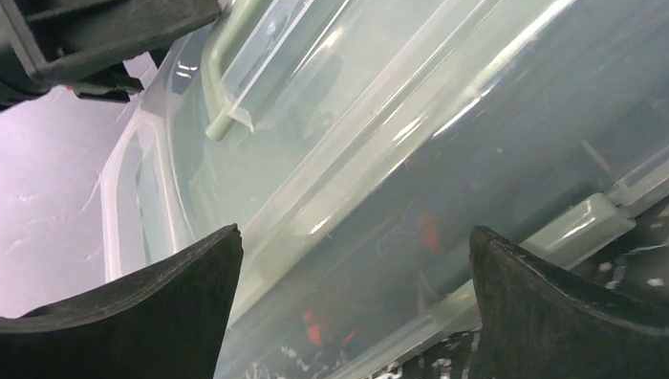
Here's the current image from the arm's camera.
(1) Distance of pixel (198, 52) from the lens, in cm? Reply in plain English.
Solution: Roughly 21.8 centimeters.
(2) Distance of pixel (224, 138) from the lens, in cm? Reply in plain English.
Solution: Roughly 19.1 centimeters.
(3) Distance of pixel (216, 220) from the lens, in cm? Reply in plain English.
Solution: Roughly 18.8 centimeters.
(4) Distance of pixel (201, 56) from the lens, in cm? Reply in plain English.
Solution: Roughly 21.4 centimeters.
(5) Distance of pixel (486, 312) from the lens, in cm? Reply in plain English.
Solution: Roughly 12.5 centimeters.
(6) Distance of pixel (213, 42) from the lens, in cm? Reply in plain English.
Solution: Roughly 20.6 centimeters.
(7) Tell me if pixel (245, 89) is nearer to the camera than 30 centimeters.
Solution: yes
